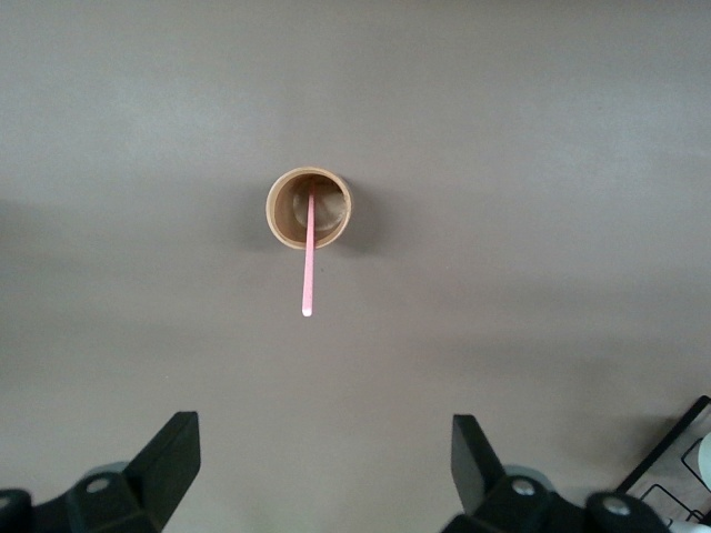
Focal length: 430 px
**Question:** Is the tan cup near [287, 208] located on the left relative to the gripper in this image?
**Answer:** yes

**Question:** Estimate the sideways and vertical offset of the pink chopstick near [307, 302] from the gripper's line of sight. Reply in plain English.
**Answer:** That's 2.9 cm to the left and 1.0 cm up.

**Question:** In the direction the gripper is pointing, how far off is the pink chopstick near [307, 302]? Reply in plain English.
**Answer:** 18.8 cm forward.

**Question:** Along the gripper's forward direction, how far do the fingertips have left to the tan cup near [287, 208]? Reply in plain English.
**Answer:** About 33.0 cm, forward only.

